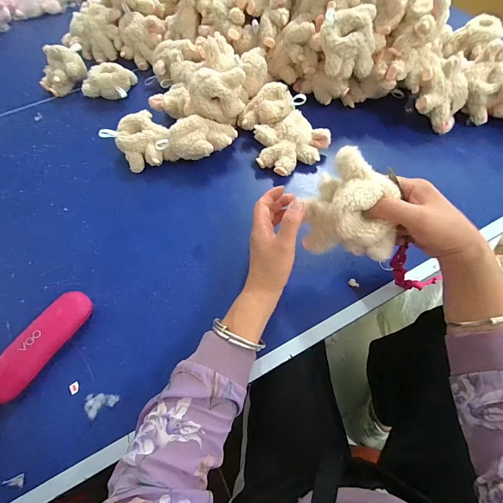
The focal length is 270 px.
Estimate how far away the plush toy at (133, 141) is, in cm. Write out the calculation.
Opposite edges: (121, 119), (162, 163)
True size ≈ 11.5 cm
Size in the image = √((162 − 121)² + (163 − 119)²) = 60 px
Depth = focal length × true size ÷ size in the image = 270 × 11.5 ÷ 60 = 51.8 cm
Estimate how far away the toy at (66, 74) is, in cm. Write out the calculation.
Opposite edges: (58, 44), (58, 97)
True size ≈ 12.6 cm
Size in the image = 97 − 44 = 53 px
Depth = focal length × true size ÷ size in the image = 270 × 12.6 ÷ 53 = 64.2 cm
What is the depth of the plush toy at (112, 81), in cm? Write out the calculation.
Opposite edges: (82, 81), (137, 81)
True size ≈ 12.6 cm
Size in the image = 137 − 82 = 55 px
Depth = focal length × true size ÷ size in the image = 270 × 12.6 ÷ 55 = 61.9 cm
